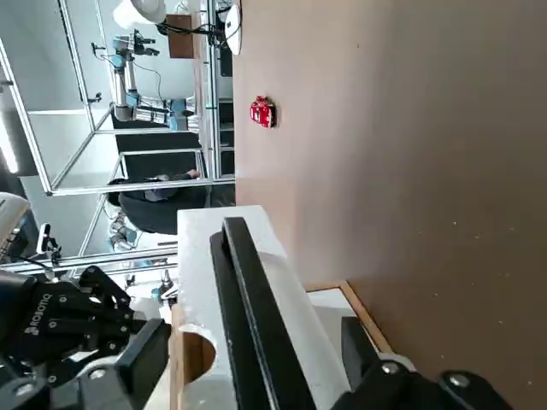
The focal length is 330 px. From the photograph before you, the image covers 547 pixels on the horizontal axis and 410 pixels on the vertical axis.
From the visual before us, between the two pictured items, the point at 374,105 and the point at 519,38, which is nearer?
the point at 519,38

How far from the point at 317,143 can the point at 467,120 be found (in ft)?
0.855

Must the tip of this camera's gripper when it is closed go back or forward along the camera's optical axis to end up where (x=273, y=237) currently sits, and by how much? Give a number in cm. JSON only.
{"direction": "forward", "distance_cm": 11.1}

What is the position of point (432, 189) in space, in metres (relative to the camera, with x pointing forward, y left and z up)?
(0.248, -0.118, 0.013)

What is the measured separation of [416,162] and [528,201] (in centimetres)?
9.4

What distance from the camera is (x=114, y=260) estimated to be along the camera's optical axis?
1456mm

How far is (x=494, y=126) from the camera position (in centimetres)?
19.2

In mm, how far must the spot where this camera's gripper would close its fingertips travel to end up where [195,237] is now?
127

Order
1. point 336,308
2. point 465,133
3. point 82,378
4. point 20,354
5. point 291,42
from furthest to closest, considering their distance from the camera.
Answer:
1. point 291,42
2. point 336,308
3. point 20,354
4. point 465,133
5. point 82,378

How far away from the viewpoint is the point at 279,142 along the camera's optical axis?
65.0 cm

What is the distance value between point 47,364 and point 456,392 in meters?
0.302

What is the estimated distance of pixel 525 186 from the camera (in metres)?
0.177

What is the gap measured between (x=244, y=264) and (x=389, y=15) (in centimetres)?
24.5

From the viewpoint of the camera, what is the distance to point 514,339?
0.630ft

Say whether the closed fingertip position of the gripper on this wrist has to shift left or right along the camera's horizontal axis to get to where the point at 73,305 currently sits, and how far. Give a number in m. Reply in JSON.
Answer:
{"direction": "left", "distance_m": 0.174}

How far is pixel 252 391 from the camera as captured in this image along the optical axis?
13.4 cm

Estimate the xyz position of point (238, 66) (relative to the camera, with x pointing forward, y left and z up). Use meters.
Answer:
(1.048, 0.114, 0.446)

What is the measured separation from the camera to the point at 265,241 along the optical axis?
0.855 feet

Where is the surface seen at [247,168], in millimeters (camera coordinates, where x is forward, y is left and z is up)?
(1046, 86, 119)

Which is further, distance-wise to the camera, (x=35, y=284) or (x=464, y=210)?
(x=35, y=284)

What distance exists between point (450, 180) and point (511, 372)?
0.404ft

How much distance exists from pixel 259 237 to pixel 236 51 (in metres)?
0.895

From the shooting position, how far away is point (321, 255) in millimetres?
483

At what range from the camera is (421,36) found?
24.4 cm

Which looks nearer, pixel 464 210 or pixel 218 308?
pixel 218 308

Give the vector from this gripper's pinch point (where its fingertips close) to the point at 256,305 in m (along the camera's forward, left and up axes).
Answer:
(0.001, 0.000, 0.008)

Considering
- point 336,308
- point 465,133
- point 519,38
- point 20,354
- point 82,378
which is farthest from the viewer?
point 336,308
